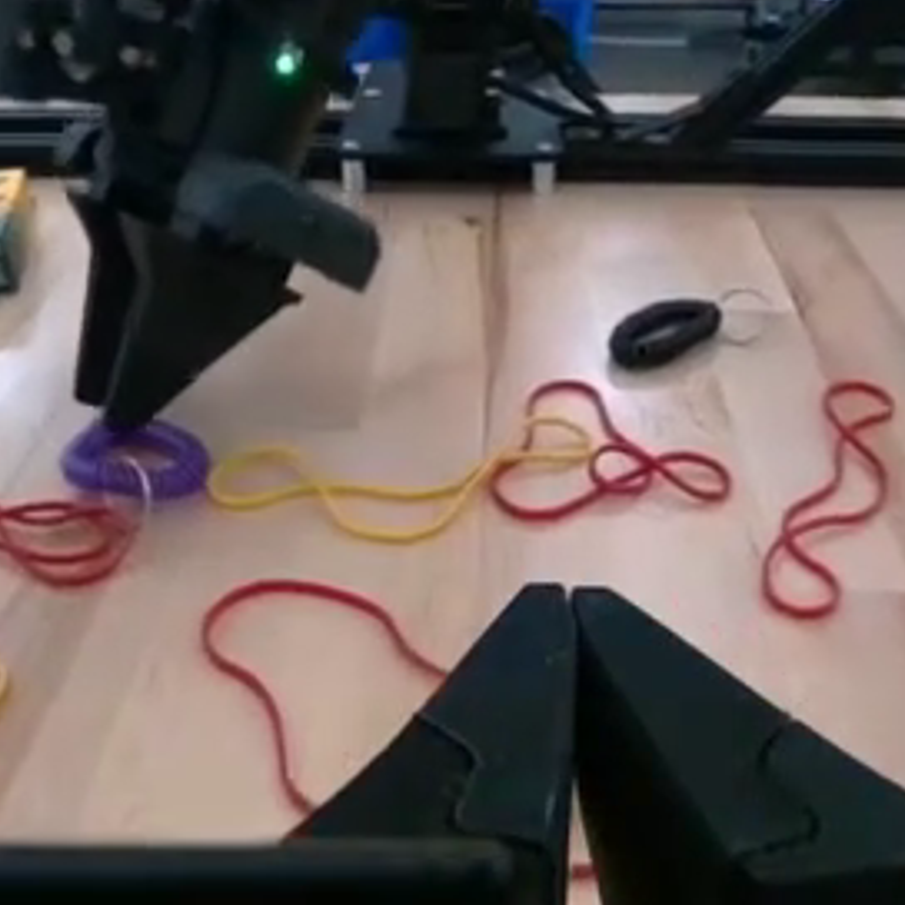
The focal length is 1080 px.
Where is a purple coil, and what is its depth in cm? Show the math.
Pixel: (158, 444)
Edge pixels: (61, 460), (207, 460)
Span in the image = 207 − 61 = 146 px
True span ≈ 5.0 cm
Depth = focal length × true span ÷ span in the image = 1080 × 5.0 ÷ 146 = 37.0 cm
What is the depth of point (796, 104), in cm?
72.7
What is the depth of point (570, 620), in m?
0.096
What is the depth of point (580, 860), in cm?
23.6
